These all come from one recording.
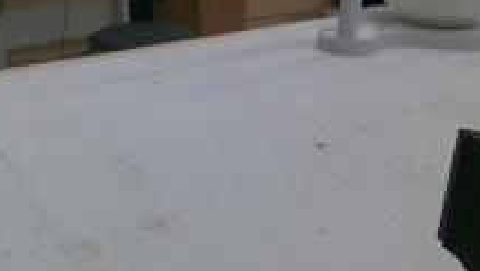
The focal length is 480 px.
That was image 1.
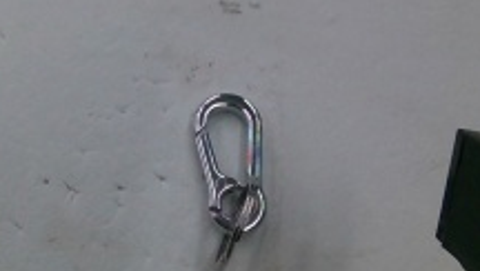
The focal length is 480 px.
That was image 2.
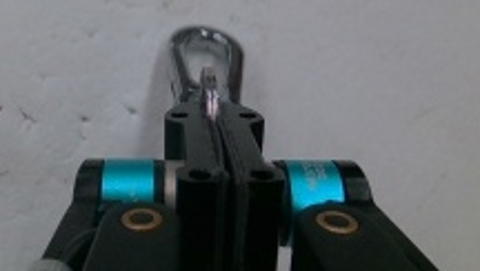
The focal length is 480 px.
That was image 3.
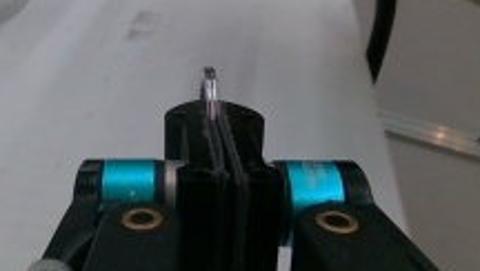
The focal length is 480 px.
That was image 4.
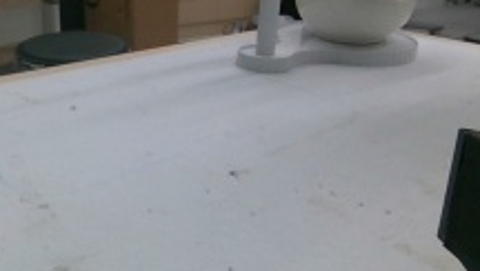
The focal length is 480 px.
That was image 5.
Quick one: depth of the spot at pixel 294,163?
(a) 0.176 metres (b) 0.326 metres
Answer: (b)
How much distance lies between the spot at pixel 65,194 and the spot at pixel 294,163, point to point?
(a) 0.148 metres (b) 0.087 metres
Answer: (a)
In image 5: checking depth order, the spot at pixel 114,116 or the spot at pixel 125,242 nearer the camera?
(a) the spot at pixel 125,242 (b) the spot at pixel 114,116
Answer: (a)
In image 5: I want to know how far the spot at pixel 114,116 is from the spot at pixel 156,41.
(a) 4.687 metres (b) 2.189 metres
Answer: (b)
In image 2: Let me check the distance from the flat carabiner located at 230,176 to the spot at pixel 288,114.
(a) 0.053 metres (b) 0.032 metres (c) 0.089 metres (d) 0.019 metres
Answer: (b)
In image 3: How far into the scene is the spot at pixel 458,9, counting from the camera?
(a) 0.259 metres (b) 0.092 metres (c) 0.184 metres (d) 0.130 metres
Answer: (c)
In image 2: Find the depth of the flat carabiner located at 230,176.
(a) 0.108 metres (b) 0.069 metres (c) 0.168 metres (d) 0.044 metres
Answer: (c)
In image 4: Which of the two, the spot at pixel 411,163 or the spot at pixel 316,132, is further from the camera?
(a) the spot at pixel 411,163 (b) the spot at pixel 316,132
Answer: (a)
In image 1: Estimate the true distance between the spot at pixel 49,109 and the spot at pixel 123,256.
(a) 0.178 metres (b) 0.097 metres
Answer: (a)
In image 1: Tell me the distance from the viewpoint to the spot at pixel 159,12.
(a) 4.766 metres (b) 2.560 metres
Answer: (b)
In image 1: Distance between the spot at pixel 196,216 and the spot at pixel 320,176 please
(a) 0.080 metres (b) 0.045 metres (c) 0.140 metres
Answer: (a)
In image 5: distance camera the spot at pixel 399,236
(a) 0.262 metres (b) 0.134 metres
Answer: (a)
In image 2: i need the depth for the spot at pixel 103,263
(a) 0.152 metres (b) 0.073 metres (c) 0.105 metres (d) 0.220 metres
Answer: (a)
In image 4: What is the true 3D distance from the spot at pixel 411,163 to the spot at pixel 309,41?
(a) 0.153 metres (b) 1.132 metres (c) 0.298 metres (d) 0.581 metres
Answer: (b)
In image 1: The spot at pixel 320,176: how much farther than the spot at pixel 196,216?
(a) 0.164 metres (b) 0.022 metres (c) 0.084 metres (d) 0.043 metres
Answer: (d)
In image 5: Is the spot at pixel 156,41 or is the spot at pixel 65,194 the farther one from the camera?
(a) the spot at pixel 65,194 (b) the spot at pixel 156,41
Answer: (b)
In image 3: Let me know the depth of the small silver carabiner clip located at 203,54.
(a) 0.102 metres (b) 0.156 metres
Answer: (b)
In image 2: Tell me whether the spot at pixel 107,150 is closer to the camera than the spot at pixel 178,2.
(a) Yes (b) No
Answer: (a)
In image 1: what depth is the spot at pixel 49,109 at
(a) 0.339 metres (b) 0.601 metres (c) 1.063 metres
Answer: (a)
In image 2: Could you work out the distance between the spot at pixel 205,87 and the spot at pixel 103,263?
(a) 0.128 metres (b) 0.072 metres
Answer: (b)
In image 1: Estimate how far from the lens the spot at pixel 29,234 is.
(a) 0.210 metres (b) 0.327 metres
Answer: (a)
